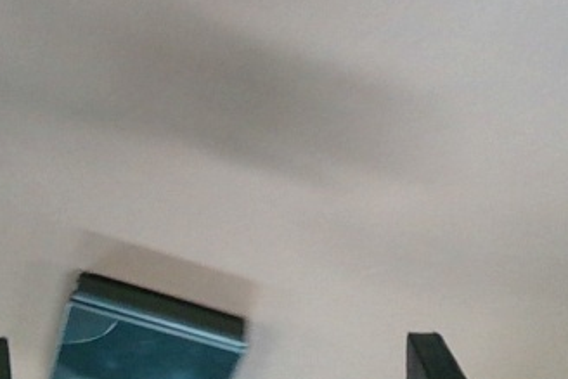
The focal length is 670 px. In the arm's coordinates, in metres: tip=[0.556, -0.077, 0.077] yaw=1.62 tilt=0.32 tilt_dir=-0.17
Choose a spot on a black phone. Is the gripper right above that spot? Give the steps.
Black phone: at (142, 374)
Where the gripper would land: (236, 174)
Offset right in the image ≈ -0.039 m
Offset up in the image ≈ -0.088 m
Image right, in the arm's axes = (cos(yaw), sin(yaw)) = (cos(1.62), sin(1.62)) = (-0.049, 0.999)
Image up, in the arm's axes = (-sin(yaw), cos(yaw)) = (-0.999, -0.049)
Move = offset right · image right + offset up · image up = -0.039 · (-0.049, 0.999) + (-0.088) · (-0.999, -0.049) = (0.090, -0.035) m
New position = tip + move = (0.556, -0.077) + (0.090, -0.035) = (0.646, -0.112) m
Length of the move = √(0.090² + (-0.035)²) = 0.097 m
Lined up (within 0.02 m)? 0.097 ≥ 0.02, so no
